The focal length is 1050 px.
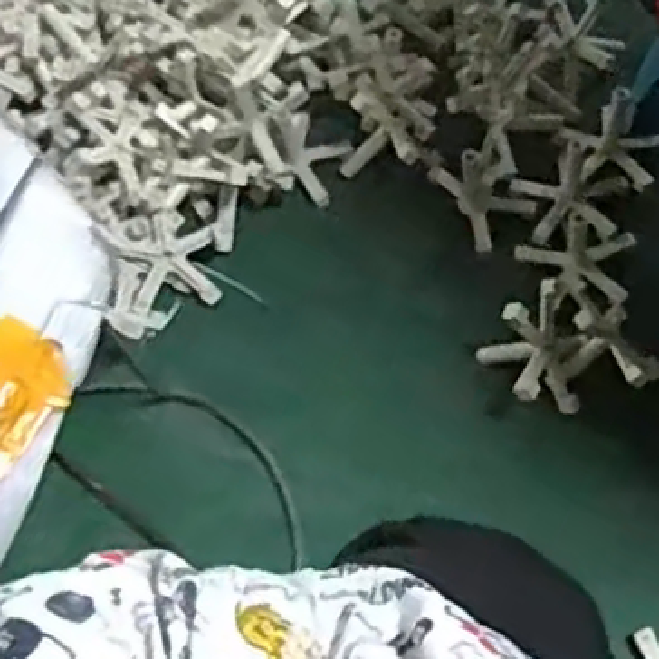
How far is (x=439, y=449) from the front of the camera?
2.983ft

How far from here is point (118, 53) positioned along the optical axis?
40.85 inches

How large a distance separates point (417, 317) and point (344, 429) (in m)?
0.121

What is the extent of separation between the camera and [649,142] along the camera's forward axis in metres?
0.972

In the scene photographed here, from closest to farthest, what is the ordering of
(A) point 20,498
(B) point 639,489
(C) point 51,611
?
(C) point 51,611, (A) point 20,498, (B) point 639,489

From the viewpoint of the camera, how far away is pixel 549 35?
3.264ft

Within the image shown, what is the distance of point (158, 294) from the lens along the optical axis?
3.187ft

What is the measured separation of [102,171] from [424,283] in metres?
0.302

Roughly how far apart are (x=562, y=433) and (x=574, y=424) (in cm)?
1.4

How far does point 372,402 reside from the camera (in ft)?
3.056

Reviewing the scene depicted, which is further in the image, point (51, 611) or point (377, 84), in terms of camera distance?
point (377, 84)

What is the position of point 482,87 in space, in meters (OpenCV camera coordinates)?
(0.145, -0.227, 0.976)

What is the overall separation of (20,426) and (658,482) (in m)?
0.568

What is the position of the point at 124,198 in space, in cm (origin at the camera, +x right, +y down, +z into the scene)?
(-17.9, -11.7, 97.4)

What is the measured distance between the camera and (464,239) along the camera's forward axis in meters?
0.962

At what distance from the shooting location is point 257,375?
952 millimetres

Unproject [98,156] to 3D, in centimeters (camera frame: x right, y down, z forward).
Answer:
(-19.9, -15.3, 96.8)

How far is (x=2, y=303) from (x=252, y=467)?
0.476 meters

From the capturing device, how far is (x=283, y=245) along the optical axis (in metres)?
0.992

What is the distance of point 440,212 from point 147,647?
72.2 cm

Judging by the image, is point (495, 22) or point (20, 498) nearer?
point (20, 498)

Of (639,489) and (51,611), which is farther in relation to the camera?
(639,489)

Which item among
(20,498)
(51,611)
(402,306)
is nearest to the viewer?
(51,611)
